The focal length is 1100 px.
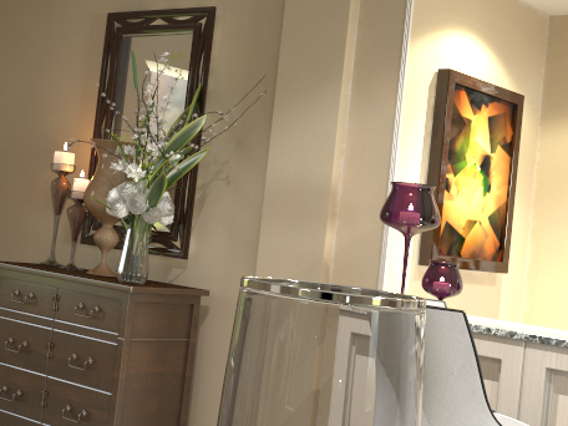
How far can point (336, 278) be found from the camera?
12.8ft

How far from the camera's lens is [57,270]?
13.7 feet

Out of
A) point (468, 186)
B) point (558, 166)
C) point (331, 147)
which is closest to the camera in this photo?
point (331, 147)

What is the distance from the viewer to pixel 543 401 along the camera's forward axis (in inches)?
117

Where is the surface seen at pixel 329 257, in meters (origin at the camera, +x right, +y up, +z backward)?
(0.15, -0.15, -3.88)

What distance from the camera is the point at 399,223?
3447 mm

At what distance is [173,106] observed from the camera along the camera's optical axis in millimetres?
4402

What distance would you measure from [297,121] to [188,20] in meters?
0.72

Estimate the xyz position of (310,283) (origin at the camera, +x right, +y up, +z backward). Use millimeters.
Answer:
(36, -97, -1562)

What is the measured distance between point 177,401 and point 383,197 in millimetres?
1086

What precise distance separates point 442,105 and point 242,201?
81 centimetres

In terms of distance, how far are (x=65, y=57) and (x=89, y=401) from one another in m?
1.65

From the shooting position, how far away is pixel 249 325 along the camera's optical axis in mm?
1384

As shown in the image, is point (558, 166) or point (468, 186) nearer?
point (468, 186)

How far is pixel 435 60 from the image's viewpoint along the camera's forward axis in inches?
156

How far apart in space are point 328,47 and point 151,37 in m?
0.93

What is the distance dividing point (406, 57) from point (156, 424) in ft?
5.17

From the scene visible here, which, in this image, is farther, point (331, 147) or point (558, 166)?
point (558, 166)

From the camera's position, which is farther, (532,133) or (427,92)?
(532,133)

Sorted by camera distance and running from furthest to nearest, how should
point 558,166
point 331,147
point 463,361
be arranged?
point 558,166 > point 331,147 > point 463,361

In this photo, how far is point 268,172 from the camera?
4.02 meters

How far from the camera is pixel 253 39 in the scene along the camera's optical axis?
4189mm

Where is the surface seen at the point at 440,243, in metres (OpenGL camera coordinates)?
(0.54, -0.10, -3.99)
